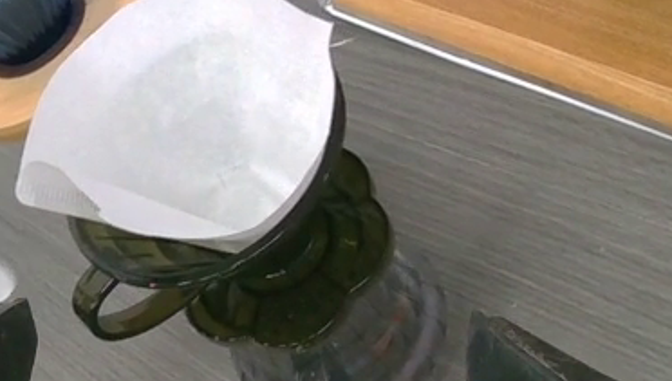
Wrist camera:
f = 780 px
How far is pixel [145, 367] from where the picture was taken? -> Approximately 16.8 in.
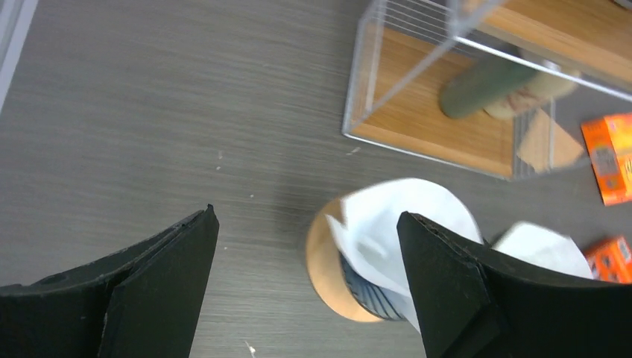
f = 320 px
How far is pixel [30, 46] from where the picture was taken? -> Approximately 15.1 in.
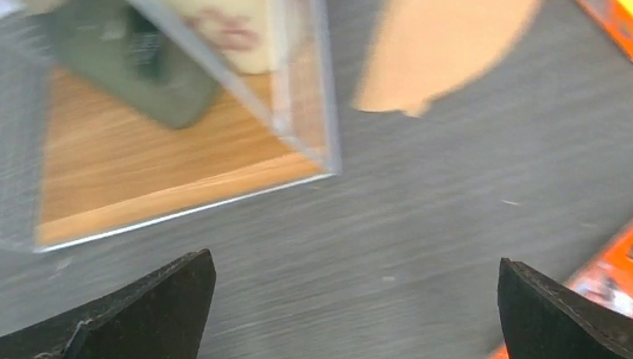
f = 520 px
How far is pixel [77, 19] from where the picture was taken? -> Approximately 13.2 in.
